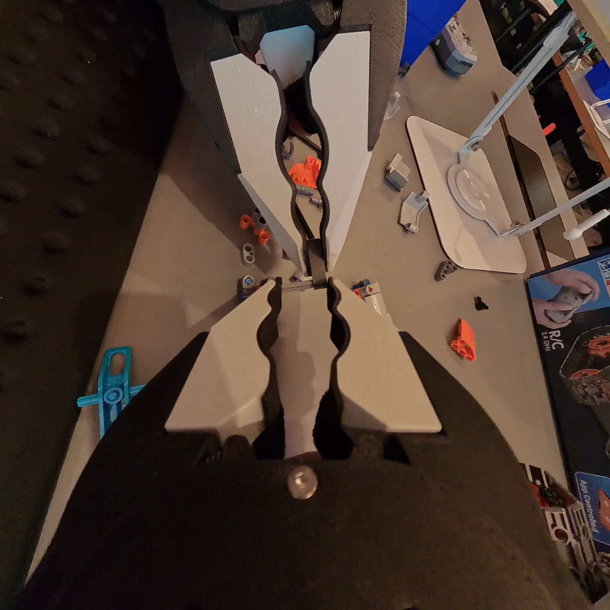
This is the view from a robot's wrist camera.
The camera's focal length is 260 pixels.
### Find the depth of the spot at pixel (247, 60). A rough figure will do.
Close to 0.10 meters.

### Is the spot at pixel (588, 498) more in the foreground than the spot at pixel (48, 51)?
Nope.

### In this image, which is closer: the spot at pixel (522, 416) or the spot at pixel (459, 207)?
It looks like the spot at pixel (522, 416) is nearer.

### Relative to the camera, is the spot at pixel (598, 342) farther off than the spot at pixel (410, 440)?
Yep.

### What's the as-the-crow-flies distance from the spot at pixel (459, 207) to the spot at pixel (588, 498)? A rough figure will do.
Somewhere around 0.32 meters.

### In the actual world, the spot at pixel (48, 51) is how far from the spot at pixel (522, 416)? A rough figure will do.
I'd say 0.47 meters.

